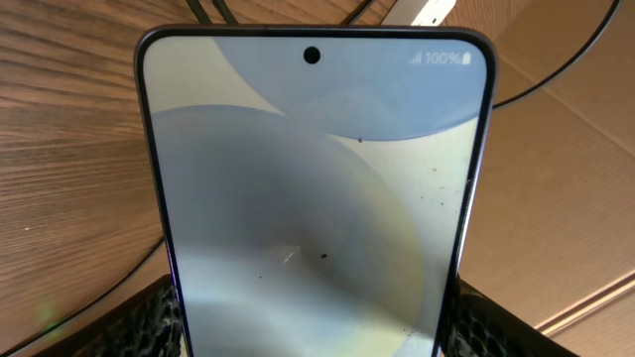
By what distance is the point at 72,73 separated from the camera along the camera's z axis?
0.463ft

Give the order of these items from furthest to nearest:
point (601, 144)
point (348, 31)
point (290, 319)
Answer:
point (601, 144) → point (290, 319) → point (348, 31)

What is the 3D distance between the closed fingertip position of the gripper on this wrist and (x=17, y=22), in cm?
14.2

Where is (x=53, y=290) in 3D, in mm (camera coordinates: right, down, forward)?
(-202, 85, 243)

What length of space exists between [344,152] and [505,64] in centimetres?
63.6

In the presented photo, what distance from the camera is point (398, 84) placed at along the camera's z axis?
6.4cm

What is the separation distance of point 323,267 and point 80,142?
0.524 feet

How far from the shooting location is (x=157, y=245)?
0.302 m

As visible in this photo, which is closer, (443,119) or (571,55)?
(443,119)

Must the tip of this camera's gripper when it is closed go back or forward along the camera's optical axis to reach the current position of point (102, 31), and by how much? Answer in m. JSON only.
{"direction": "forward", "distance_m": 0.041}

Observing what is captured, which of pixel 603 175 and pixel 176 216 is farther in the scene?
pixel 603 175

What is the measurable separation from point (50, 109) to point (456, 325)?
0.185 m

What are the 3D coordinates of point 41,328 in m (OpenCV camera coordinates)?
(-0.234, 0.127, 0.270)

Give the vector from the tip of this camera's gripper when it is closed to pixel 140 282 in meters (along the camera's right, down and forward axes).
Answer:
(-0.184, 0.074, 0.237)

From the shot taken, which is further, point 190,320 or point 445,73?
point 190,320

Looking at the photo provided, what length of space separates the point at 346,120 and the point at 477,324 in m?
0.056

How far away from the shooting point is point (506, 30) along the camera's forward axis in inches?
22.38

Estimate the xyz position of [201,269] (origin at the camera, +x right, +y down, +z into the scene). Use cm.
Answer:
(-2.9, 2.3, 8.1)

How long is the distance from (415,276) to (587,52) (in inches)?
25.30

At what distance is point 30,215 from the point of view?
0.180 m

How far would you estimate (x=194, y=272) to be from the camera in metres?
0.081

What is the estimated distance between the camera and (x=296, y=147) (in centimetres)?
7.0

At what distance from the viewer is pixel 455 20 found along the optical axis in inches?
15.34

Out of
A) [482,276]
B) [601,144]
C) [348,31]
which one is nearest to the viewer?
[348,31]

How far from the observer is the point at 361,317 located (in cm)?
8.6

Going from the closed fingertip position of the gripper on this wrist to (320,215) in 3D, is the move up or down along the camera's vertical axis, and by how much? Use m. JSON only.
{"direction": "up", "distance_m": 0.025}

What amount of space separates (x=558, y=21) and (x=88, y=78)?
67.2cm
